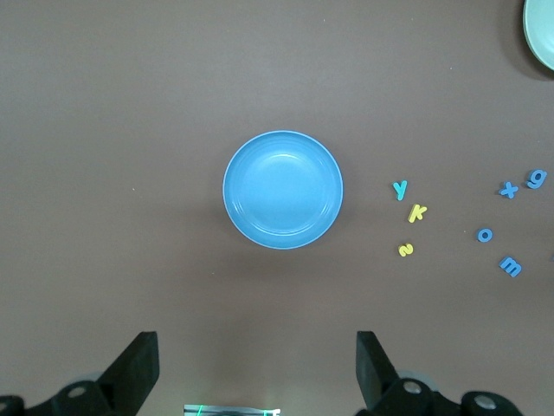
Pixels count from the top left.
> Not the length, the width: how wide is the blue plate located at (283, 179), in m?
roughly 0.195 meters
